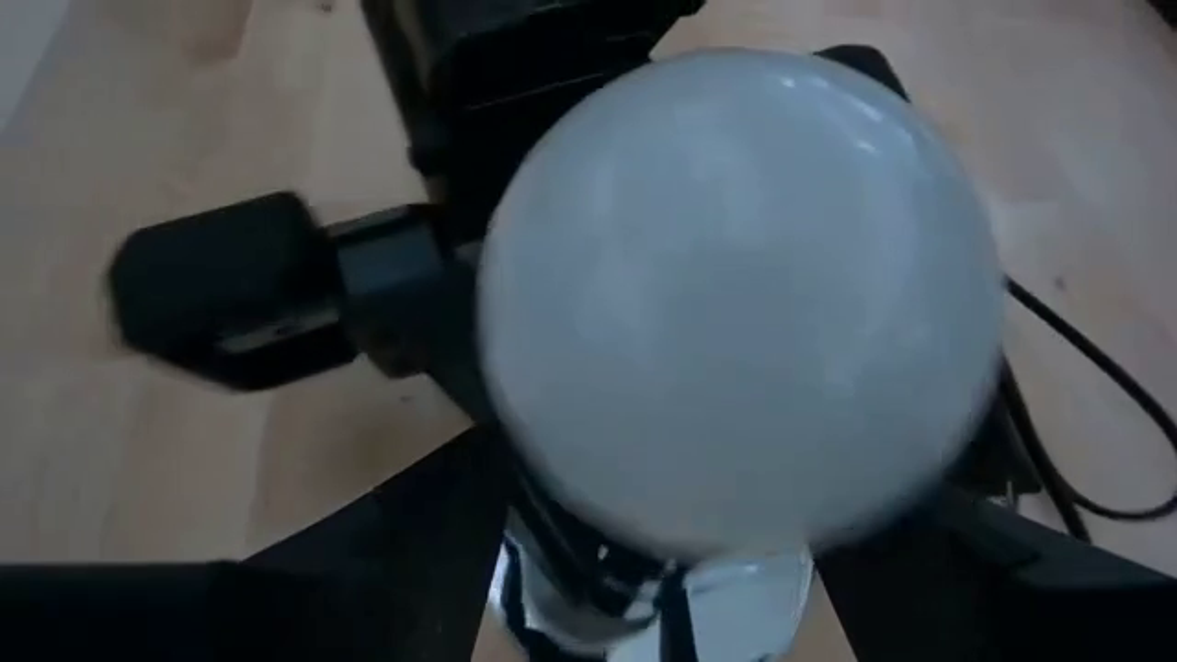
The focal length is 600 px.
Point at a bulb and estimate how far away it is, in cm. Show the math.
Pixel: (742, 274)
Edges: (481, 320), (1000, 283)
Apparent size = √((1000 − 481)² + (320 − 283)²) = 520 px
Physical size ≈ 5.9 cm
Depth = focal length × physical size ÷ apparent size = 600 × 5.9 ÷ 520 = 6.8 cm
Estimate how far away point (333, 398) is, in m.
0.202
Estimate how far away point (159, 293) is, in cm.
11.4
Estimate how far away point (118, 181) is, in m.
0.246
